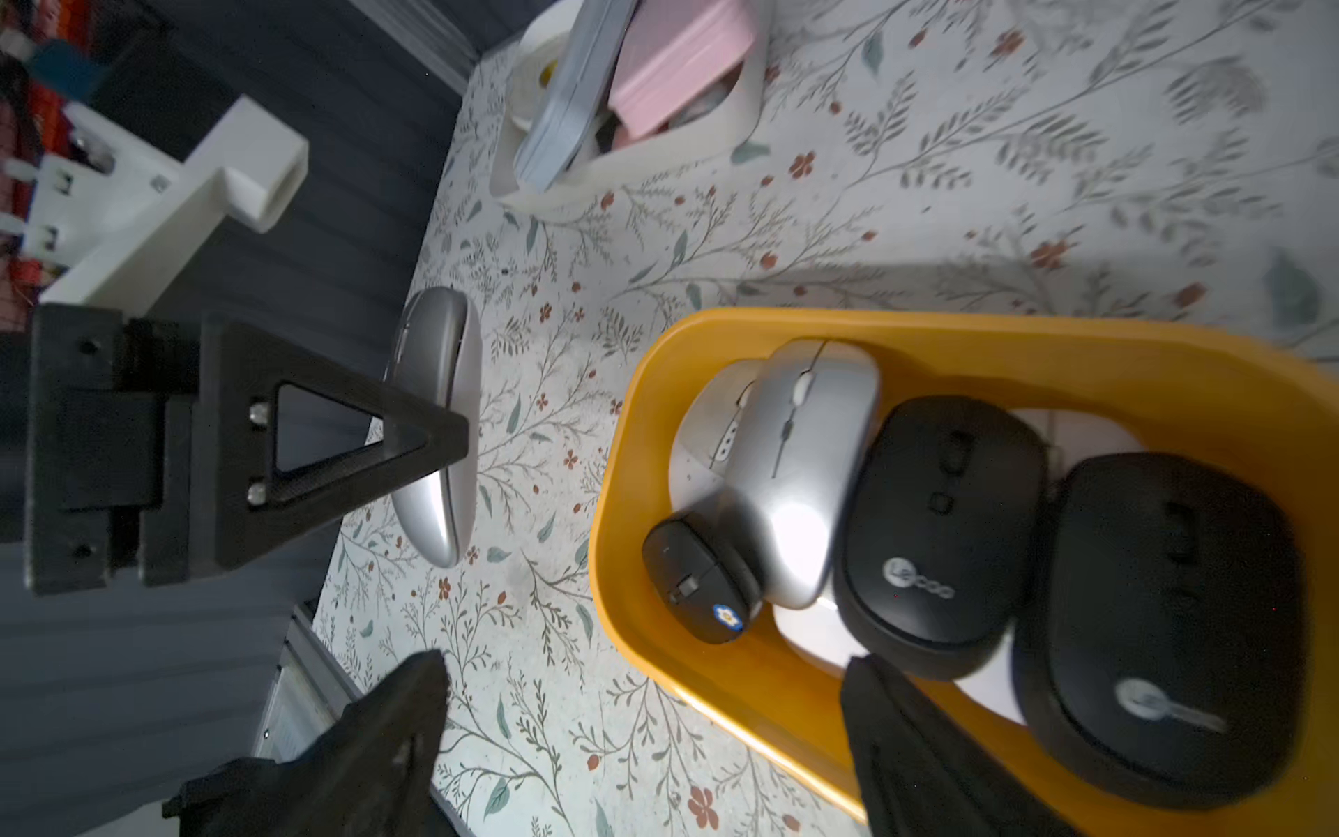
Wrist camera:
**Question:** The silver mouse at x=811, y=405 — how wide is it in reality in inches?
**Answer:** about 2.1 inches

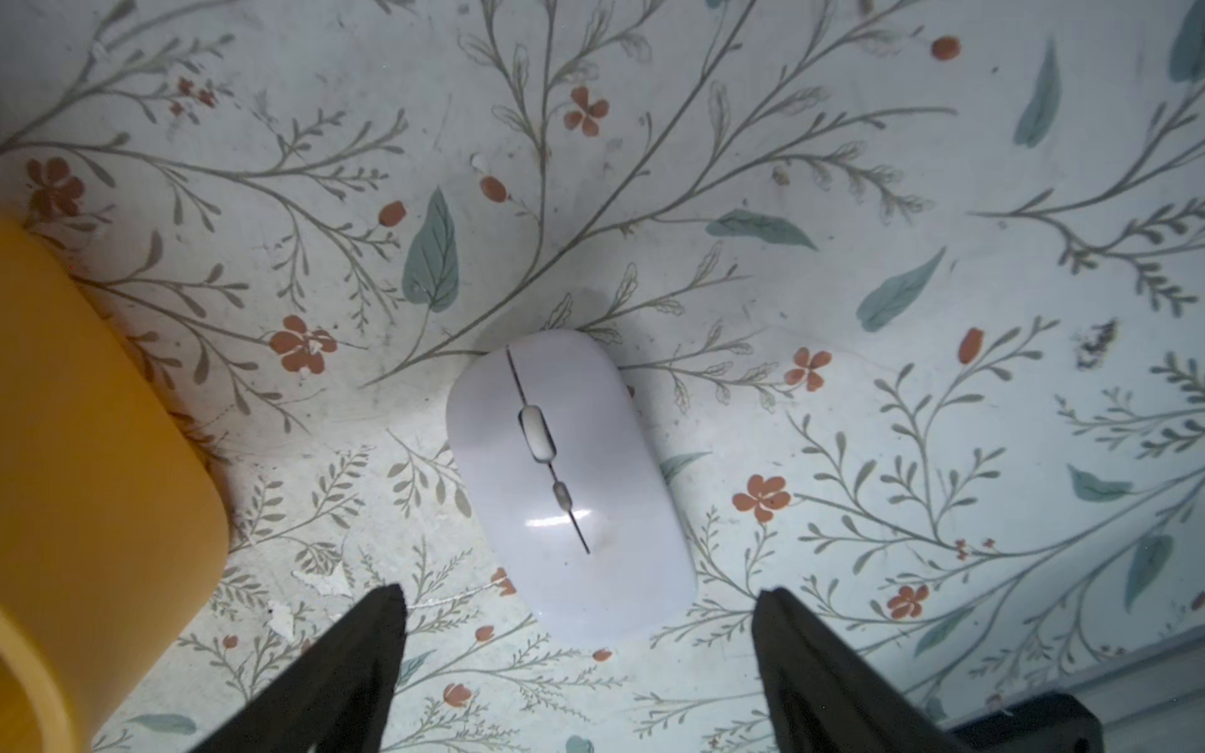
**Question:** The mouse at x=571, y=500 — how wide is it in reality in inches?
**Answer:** about 2.3 inches

